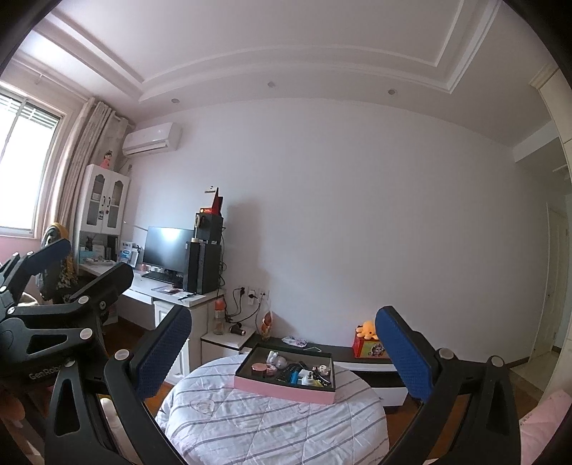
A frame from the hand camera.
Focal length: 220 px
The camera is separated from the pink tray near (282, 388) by 0.49 m.
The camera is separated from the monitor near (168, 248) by 1.70 m.
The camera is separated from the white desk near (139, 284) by 1.41 m.
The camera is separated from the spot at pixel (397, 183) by 1.58 m.
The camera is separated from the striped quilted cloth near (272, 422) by 0.38 m.
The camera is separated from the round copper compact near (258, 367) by 0.57 m.
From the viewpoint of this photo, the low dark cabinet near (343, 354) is 1.41 m away.
